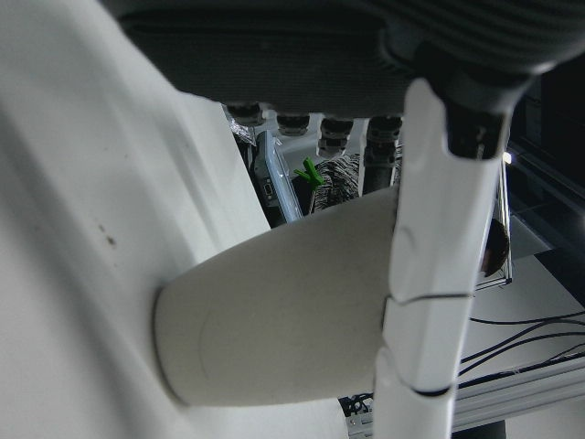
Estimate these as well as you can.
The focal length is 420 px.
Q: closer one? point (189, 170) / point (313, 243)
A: Point (313, 243).
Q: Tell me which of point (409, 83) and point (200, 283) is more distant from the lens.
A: Point (200, 283).
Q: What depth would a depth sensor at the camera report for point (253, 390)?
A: About 5.9 inches.
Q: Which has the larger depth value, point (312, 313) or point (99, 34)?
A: Point (99, 34).
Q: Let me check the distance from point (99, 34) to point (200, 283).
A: About 5.0 inches.
